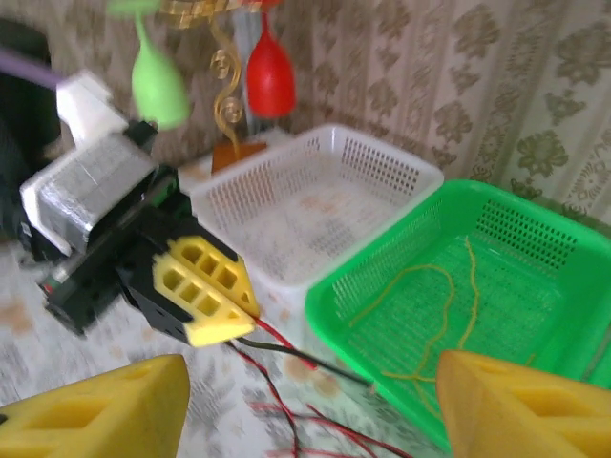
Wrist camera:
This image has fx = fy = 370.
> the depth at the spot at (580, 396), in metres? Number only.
0.067
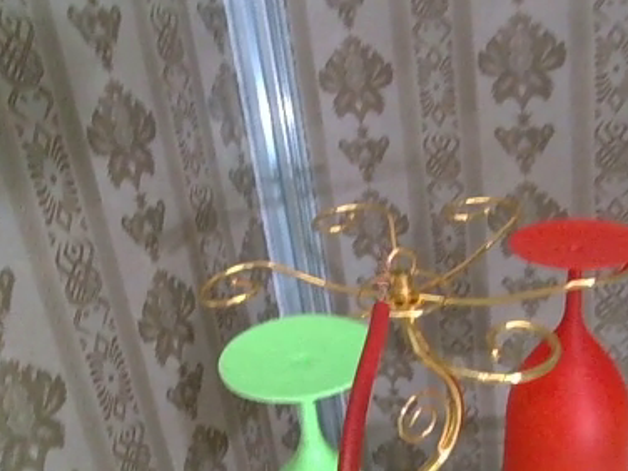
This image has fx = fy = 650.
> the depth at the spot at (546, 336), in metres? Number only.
0.393
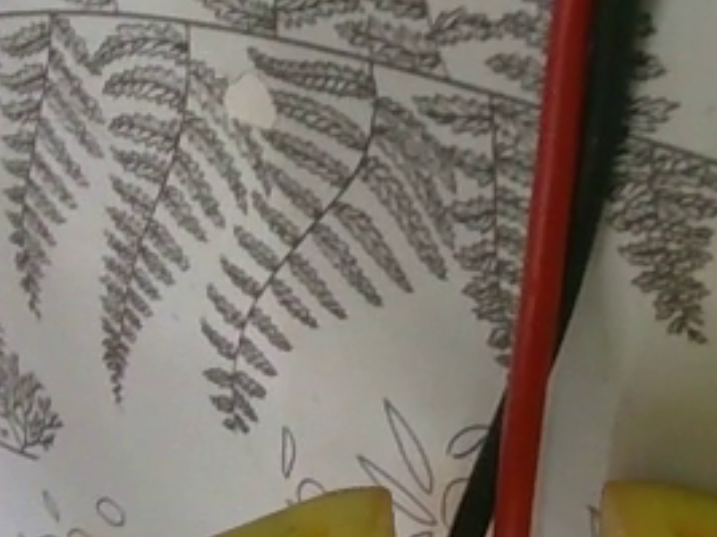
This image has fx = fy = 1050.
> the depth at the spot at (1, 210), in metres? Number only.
0.149
